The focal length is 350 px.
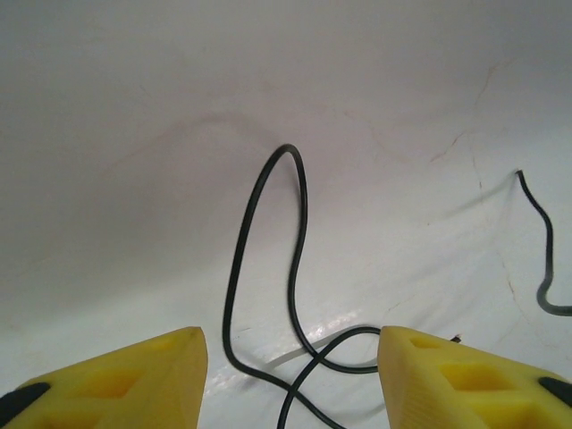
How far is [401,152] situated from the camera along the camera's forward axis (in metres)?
0.195

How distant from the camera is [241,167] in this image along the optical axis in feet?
0.514

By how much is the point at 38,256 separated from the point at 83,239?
1.5 centimetres

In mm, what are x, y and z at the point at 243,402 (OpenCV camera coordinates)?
(-19, 84, 156)

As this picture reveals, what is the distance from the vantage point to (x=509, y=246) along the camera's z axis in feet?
0.766

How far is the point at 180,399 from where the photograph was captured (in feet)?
0.245

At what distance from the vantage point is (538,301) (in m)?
0.246

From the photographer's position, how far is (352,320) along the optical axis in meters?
0.181

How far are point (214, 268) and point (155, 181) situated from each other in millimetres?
44

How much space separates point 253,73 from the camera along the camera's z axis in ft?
0.522

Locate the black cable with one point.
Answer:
[295,258]

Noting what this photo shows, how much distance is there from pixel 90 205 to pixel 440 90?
0.195 metres

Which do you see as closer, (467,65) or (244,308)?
(244,308)

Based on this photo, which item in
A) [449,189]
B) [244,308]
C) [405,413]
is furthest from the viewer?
[449,189]

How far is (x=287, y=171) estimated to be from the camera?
166 mm

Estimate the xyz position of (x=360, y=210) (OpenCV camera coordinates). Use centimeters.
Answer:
(3.9, -0.2, 18.3)

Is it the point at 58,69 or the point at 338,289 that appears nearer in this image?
the point at 58,69
